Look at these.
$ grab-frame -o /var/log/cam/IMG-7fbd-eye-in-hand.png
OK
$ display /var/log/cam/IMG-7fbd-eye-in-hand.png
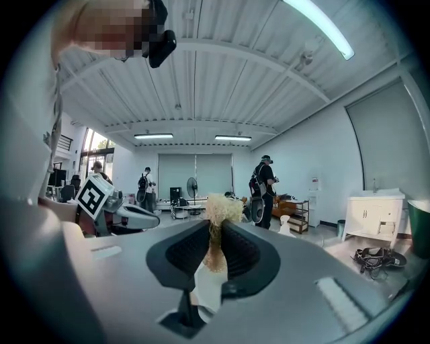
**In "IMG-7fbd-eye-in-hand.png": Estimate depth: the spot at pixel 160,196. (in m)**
Around 3.86 m.

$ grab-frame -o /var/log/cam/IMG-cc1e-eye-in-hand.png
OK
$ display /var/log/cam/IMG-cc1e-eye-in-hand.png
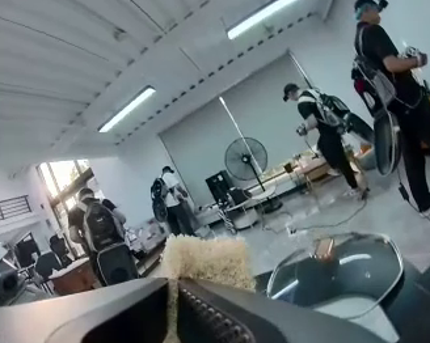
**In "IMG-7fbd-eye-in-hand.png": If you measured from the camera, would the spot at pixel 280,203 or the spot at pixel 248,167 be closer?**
The spot at pixel 280,203 sits closer.

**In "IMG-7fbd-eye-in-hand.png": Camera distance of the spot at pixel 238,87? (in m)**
It's roughly 1.48 m from the lens.

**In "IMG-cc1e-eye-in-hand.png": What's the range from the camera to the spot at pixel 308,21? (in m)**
It's 3.20 m away.

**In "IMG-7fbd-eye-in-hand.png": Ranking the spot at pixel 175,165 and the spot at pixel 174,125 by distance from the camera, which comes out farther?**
The spot at pixel 175,165.

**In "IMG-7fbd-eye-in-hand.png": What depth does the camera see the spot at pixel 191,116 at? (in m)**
The spot at pixel 191,116 sits about 2.25 m away.

